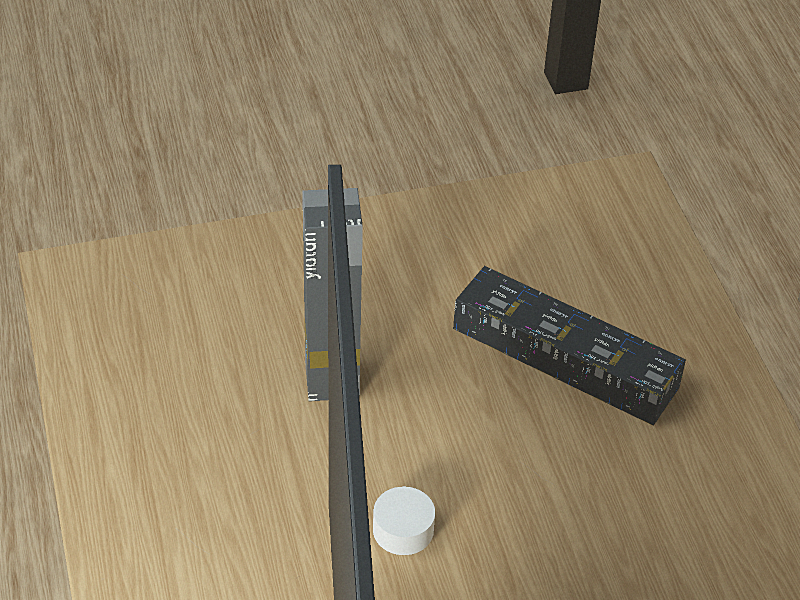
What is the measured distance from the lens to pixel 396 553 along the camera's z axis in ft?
4.377

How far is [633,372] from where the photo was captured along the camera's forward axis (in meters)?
1.419

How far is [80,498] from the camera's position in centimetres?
136.3

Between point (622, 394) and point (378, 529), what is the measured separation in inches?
9.75

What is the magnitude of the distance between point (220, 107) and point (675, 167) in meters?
0.795

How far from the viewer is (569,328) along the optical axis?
1.451m

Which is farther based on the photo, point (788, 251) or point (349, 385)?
point (788, 251)

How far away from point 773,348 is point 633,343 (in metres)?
1.243

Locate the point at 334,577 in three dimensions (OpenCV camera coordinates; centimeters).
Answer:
(-4.5, 19.0, 116.0)

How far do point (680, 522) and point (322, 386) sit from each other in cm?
31.5

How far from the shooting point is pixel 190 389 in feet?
4.735

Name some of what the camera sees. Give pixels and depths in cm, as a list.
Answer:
- cap [403, 520]: 132.7 cm

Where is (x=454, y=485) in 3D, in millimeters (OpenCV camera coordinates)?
(44, 151, 1383)

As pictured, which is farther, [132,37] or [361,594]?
[132,37]

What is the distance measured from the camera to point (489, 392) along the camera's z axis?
1451 mm

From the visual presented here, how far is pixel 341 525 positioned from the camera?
0.986m

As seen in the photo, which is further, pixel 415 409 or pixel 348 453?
pixel 415 409

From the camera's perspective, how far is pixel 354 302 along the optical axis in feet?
4.438
